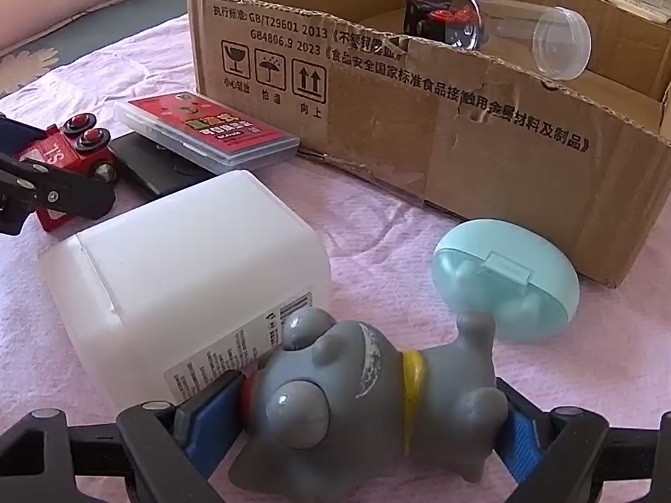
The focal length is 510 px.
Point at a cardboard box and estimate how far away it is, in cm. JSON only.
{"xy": [581, 161], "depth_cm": 17.5}
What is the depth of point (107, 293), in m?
0.131
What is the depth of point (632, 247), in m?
0.183
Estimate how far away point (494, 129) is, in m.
0.190
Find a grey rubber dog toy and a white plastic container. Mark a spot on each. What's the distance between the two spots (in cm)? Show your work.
Grey rubber dog toy: at (334, 406), depth ~ 10.8 cm
White plastic container: at (170, 294), depth ~ 13.6 cm
Gap across the image ~ 5.3 cm
Depth gap = 13.6 - 10.8 = 2.8 cm
Straight-line distance = sqrt(gap across the image**2 + depth gap**2) = sqrt(5.3**2 + 2.8**2) = 6.0 cm
